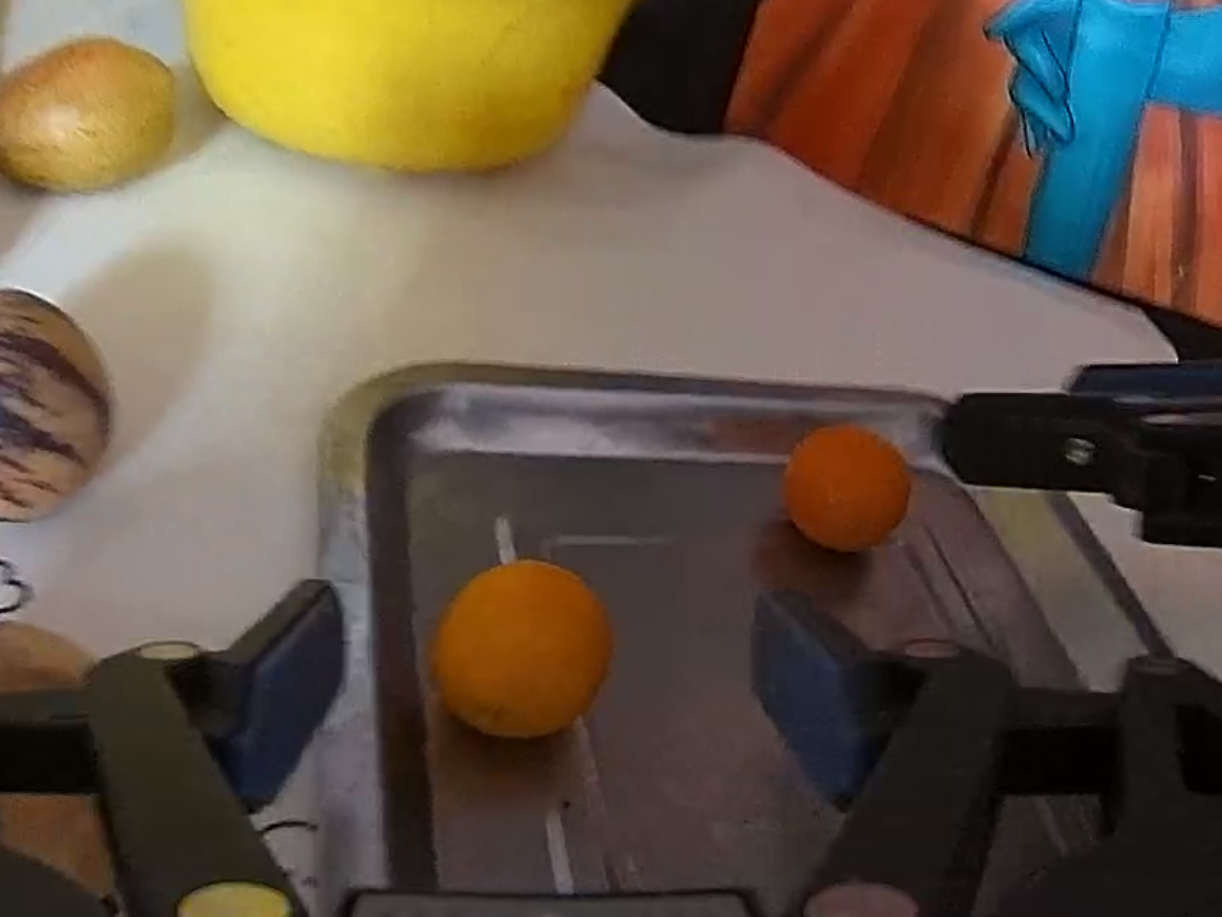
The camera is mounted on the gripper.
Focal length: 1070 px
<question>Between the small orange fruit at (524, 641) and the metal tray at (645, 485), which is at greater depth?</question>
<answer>The metal tray.</answer>
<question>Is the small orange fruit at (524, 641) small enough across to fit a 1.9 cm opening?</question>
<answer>No.</answer>
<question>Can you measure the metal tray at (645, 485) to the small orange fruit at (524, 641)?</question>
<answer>9.4 cm.</answer>
